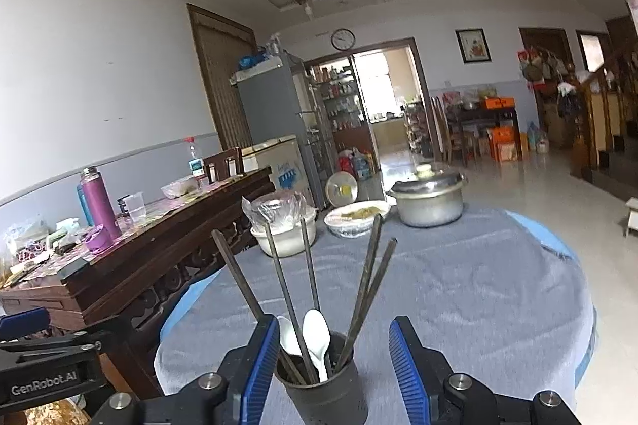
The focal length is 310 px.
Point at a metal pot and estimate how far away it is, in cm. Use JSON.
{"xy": [431, 199], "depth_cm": 71.5}
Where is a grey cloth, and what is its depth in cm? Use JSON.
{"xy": [507, 309], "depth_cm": 40.3}
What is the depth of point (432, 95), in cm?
427.2
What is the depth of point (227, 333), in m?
0.54
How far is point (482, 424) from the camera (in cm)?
6.1
